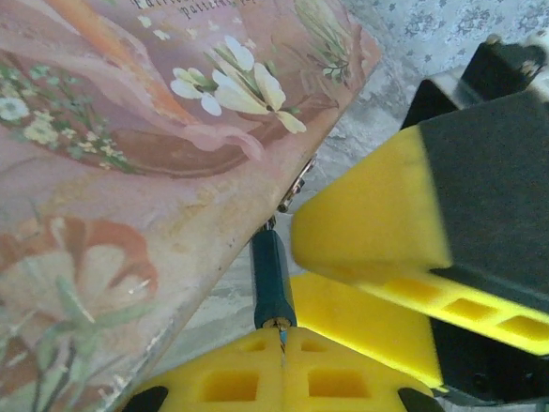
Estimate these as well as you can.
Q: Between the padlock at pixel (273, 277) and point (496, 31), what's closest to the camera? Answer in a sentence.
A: The padlock at pixel (273, 277) is nearer the lens.
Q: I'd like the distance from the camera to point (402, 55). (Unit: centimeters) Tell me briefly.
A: 57.7 cm or so.
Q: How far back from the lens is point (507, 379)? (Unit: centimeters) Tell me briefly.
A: Estimated at 12.1 cm.
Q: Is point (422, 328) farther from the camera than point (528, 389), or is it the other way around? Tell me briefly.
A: Farther: point (422, 328)
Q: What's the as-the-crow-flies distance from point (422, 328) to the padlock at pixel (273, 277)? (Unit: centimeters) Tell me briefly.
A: ~7.2 cm
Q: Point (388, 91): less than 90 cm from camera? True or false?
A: true
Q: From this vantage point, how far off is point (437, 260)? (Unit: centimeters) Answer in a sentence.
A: The camera is 6.9 cm from point (437, 260).
